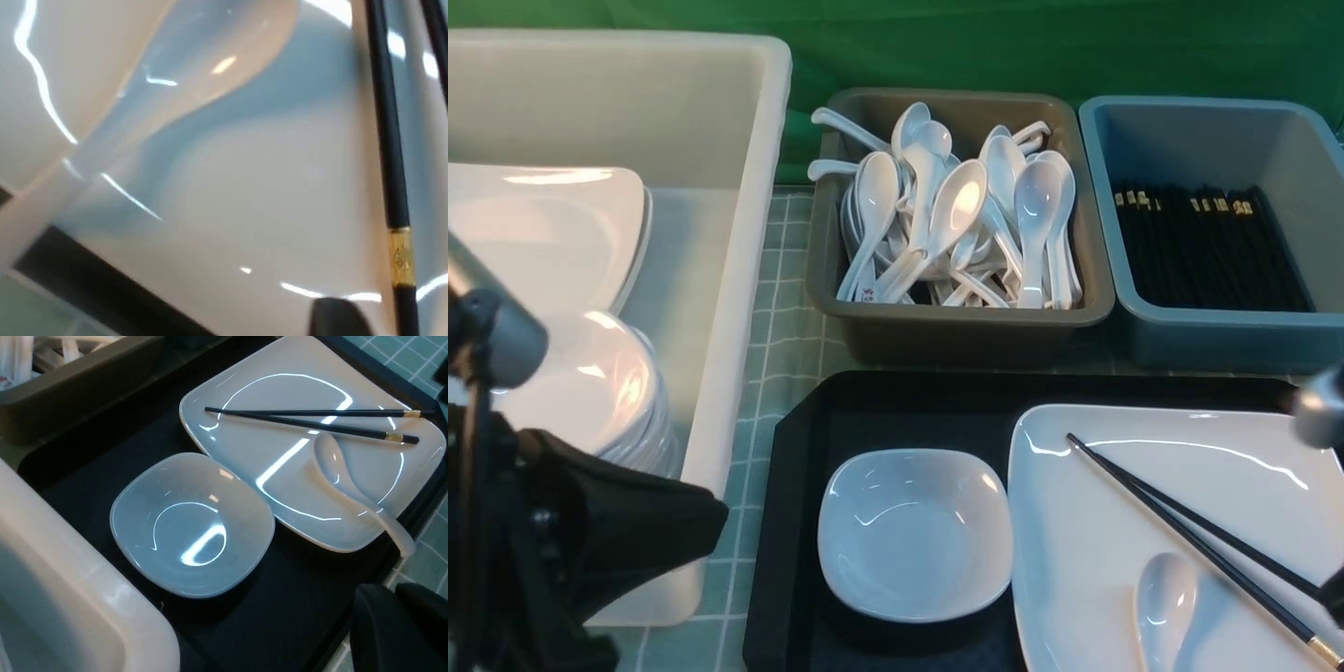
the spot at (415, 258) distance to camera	23 cm
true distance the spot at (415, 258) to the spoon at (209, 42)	11 cm
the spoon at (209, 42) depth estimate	21 cm
